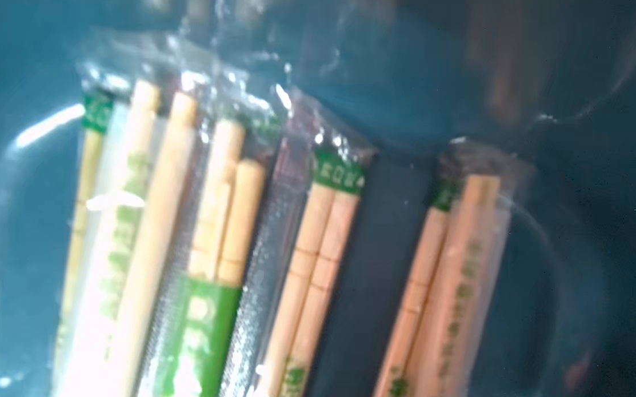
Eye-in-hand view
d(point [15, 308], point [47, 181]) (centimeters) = 2.6
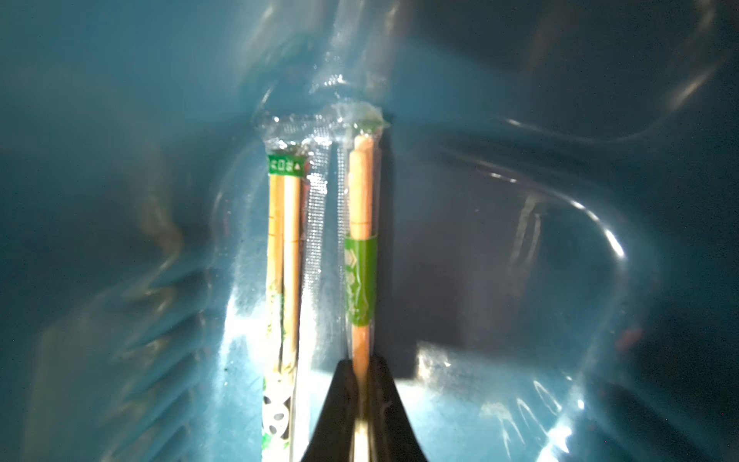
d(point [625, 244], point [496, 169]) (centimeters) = 4.5
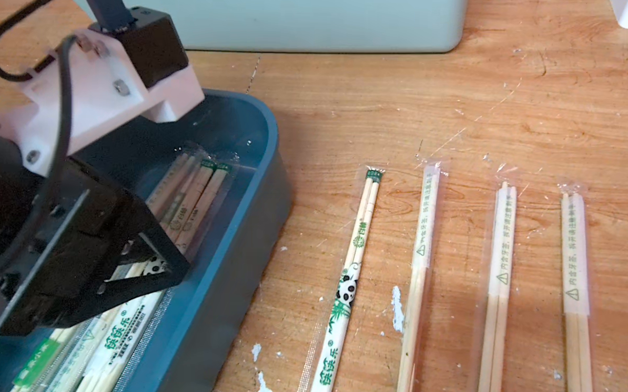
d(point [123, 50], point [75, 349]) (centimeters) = 18.2
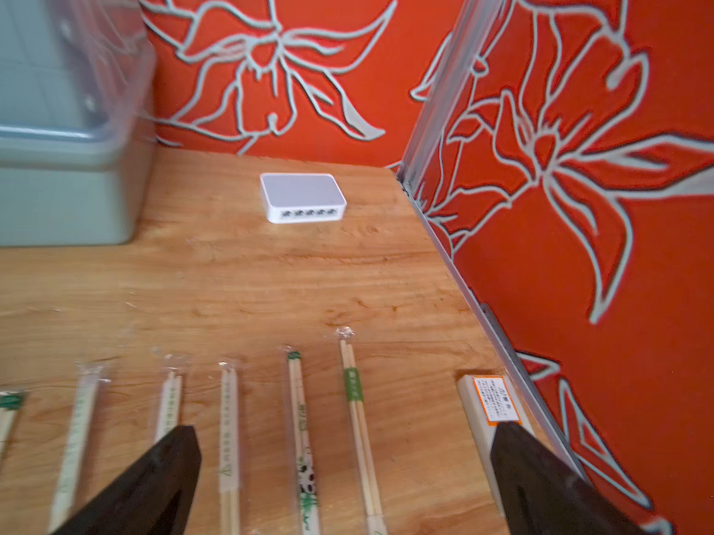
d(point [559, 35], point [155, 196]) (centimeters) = 48.7
